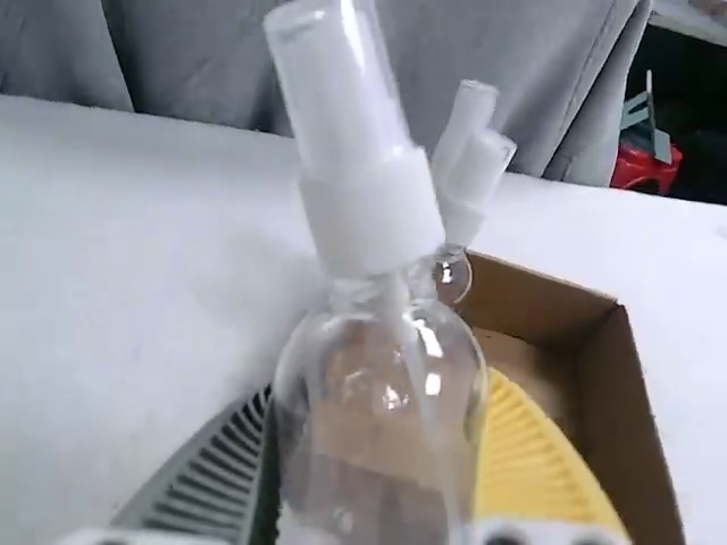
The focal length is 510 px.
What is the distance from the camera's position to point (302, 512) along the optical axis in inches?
3.99

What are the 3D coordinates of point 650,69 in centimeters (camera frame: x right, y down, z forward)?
(93.7, -66.9, 168.0)

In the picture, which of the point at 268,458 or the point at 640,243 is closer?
the point at 268,458

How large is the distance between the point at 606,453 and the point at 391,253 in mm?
239

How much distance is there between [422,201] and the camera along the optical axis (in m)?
0.085

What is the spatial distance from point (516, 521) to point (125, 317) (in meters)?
0.251

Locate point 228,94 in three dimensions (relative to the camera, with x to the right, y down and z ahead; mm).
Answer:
(-108, -144, 411)

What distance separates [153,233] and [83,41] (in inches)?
6.43

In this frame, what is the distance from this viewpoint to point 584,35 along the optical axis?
0.429 meters

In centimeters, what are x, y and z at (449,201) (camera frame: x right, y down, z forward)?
(3.4, -2.9, 20.4)

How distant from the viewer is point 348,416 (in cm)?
9.3

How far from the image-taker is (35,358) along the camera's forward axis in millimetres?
247

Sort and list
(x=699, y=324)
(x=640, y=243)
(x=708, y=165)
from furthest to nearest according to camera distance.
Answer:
(x=708, y=165) → (x=640, y=243) → (x=699, y=324)

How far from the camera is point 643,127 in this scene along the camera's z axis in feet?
4.943

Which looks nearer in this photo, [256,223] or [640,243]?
[256,223]

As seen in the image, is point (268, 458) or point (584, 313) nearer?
point (268, 458)

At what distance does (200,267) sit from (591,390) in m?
0.244

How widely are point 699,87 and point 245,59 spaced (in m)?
1.853

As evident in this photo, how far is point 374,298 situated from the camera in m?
0.090

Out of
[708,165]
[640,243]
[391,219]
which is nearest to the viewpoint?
[391,219]

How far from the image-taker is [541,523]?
0.073m

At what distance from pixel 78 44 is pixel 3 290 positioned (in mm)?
202

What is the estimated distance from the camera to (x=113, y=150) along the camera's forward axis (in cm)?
37.7
